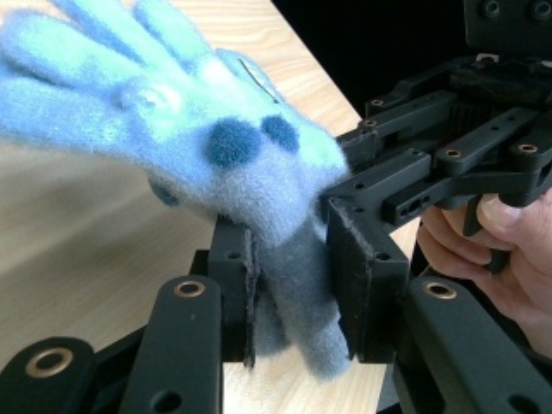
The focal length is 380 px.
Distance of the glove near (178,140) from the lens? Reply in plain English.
From the viewpoint of this photo, the glove near (178,140) is 9.4 cm away.

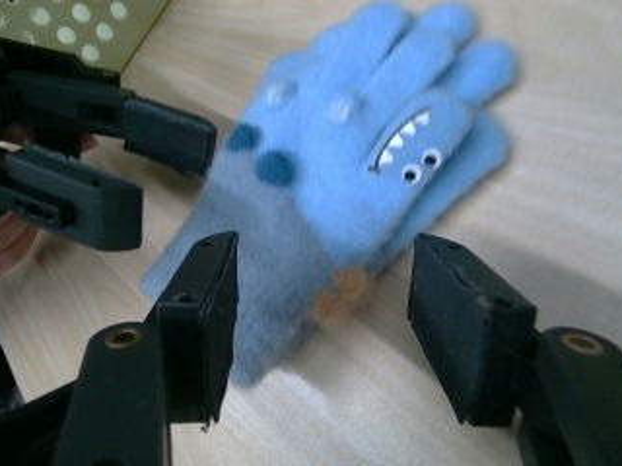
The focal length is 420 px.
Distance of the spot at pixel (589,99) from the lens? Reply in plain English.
From the viewpoint of this photo, the spot at pixel (589,99) is 12.4 cm away.

